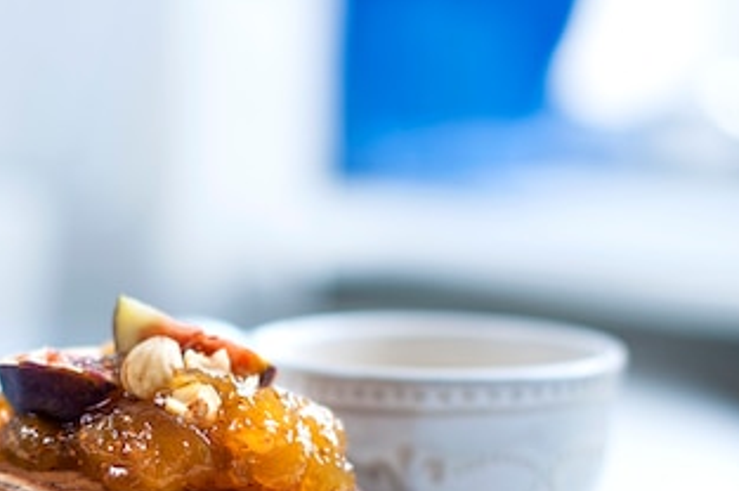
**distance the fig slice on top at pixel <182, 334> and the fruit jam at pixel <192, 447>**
About 4.4cm.

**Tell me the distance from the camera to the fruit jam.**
53.4cm, roughly.

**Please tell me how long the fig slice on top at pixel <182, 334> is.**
Maybe 3.8cm.

